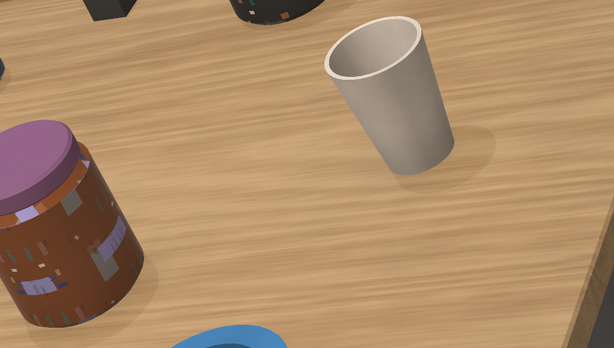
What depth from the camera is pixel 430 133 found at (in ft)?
5.199

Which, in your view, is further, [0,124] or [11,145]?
[0,124]

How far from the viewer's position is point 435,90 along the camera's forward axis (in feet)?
5.188

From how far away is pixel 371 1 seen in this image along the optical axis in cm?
179.8

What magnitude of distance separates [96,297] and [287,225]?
0.425 ft

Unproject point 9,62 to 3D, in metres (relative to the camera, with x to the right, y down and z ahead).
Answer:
(-0.228, -0.085, 1.944)

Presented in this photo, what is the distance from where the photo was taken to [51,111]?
73.06 inches

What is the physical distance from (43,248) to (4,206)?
0.037m

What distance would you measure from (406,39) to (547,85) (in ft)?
0.325

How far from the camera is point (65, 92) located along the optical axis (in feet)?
6.135

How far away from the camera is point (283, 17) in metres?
1.814

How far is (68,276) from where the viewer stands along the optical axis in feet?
5.208

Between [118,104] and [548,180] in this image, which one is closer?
[548,180]

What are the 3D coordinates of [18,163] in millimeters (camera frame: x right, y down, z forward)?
(-180, -7, 1581)

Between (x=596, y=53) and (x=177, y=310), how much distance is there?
31.7 cm

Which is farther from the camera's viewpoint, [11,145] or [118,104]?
[118,104]

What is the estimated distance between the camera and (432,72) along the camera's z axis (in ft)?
5.180
